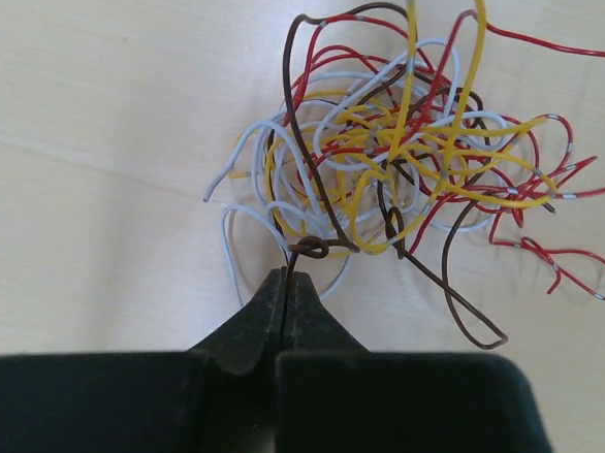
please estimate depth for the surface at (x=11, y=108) ~170 mm.
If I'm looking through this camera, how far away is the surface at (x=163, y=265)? ~176 mm.
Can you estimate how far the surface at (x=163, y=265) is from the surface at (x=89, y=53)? ~94 mm.
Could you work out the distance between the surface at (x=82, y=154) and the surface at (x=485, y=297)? ~186 mm.
